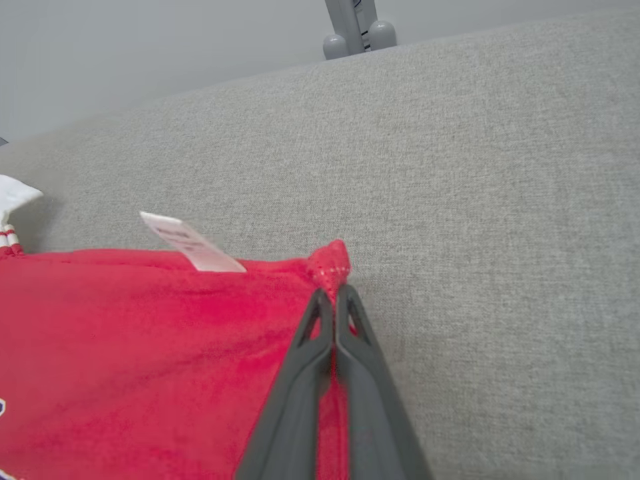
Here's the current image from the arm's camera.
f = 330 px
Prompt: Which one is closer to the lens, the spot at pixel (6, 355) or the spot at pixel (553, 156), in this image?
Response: spot at pixel (553, 156)

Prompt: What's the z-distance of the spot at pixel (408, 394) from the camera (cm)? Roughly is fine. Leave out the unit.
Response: 12

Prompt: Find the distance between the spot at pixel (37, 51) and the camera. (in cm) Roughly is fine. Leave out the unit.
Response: 62

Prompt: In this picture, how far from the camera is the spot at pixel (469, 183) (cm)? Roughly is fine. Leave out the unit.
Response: 16

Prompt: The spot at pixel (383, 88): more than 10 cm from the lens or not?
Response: yes

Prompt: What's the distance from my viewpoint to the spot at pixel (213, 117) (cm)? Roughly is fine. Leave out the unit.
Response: 27

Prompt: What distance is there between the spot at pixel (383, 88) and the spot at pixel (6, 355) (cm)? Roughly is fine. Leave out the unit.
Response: 29

